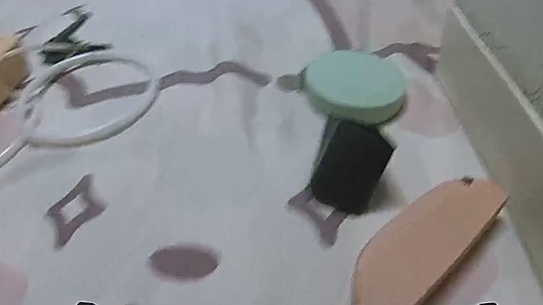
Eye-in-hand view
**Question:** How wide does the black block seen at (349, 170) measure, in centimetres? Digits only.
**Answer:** 2.5

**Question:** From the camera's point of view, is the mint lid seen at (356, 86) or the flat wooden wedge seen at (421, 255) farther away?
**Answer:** mint lid

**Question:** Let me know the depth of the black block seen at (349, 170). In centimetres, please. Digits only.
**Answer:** 15.1

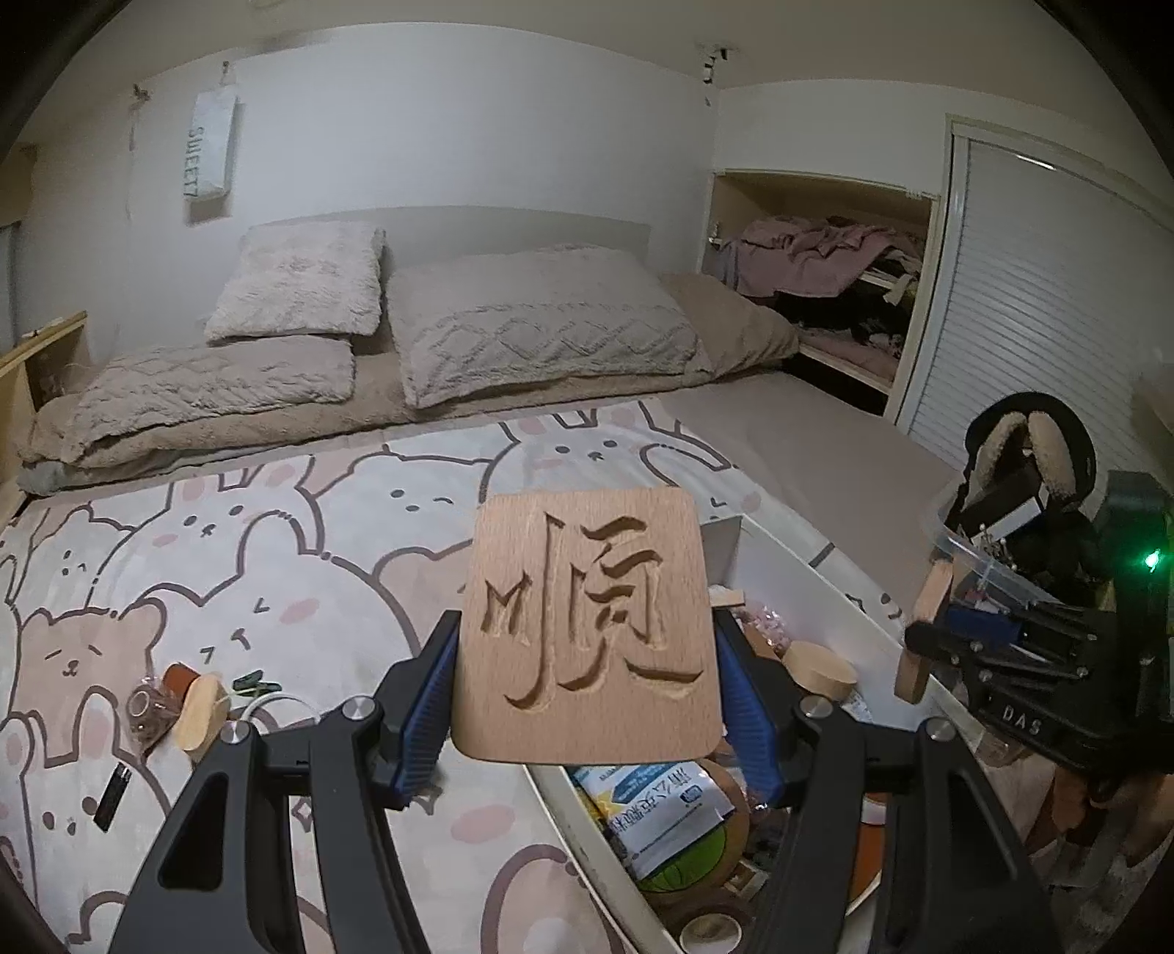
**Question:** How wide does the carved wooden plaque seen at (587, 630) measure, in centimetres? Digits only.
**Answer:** 6.0

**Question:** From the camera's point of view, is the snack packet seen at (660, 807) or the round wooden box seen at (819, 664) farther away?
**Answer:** round wooden box

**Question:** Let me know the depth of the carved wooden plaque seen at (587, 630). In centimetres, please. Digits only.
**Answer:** 10.3

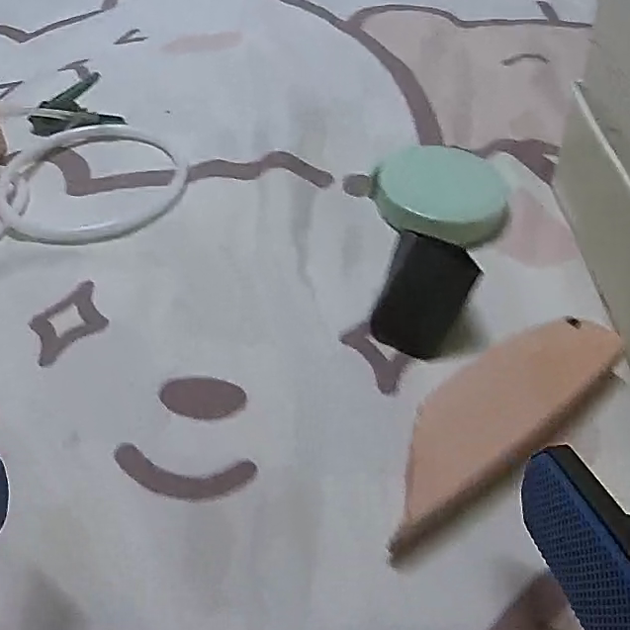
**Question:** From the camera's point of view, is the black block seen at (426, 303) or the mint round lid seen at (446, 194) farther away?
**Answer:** mint round lid

